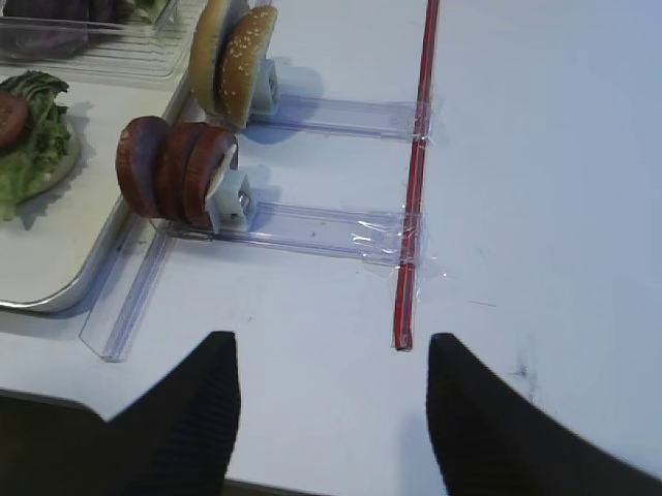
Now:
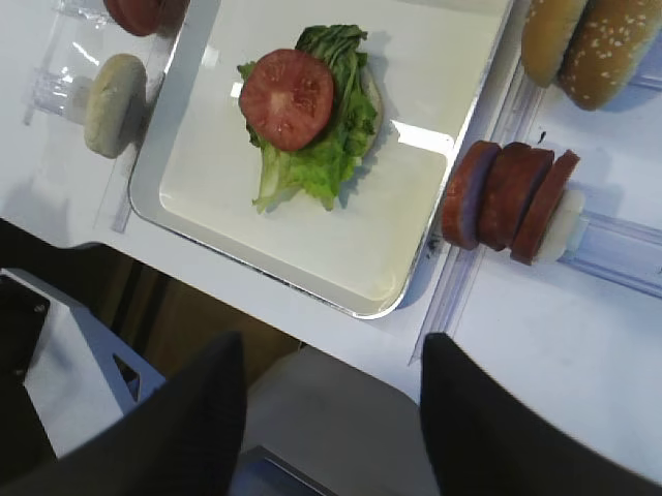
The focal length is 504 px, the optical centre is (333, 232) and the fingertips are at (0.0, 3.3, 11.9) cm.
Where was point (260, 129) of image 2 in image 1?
out of view
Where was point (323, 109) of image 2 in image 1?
[12, 122]
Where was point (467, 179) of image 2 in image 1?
[138, 128]
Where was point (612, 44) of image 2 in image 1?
[241, 48]
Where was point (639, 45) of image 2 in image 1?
[257, 47]
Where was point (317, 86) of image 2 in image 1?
[10, 110]
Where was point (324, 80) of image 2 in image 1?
[18, 105]
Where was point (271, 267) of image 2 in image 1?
out of view
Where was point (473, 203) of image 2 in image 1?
[148, 158]
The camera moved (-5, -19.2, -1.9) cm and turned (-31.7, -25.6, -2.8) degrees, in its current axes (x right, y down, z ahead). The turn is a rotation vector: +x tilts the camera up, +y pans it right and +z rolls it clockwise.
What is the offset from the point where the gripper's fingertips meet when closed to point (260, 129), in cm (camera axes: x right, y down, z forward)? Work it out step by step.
In image 1: out of view, so can't triangulate
Depth ≈ 35.5 cm
Right of the camera = (x − centre x) × depth / focal length = (260 − 333) × 35.5 / 504 = -5.1 cm
Down from the camera = (y − centre y) × depth / focal length = (129 − 232) × 35.5 / 504 = -7.3 cm
Offset = (right, down, depth) − fingertips = (-5.1, -7.3, 35.5) − (0.0, 3.3, 11.9) = (-5.1, -10.6, 23.6) cm
Would the fingertips close on that exact spot? no
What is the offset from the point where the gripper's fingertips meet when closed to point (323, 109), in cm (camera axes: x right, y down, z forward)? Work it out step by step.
In image 1: (12, 122)
Lens distortion: small
Corrected for the turn = (12, 122) rotated by (31.7, 25.6, 2.8) degrees = (238, -210)
Disparity in y = -210 − 109 = -319 px
Pixels from centre = -210 − 232 = -442 px
Depth = (focal length × move down − pixels from centre × move ahead) / disparity = (504 × (-19.2) − (-442) × (-1.9)) / (-319) = (-9676.8 − 839.8) / (-319) = -10516.6 / (-319) = 33.0 cm
Right of the camera = (x − centre x) × depth / focal length = (323 − 333) × 33.0 / 504 = -0.7 cm
Down from the camera = (y − centre y) × depth / focal length = (109 − 232) × 33.0 / 504 = -8.1 cm
Offset = (right, down, depth) − fingertips = (-0.7, -8.1, 33.0) − (0.0, 3.3, 11.9) = (-0.7, -11.4, 21.1) cm
Would the fingertips close on that exact spot? no
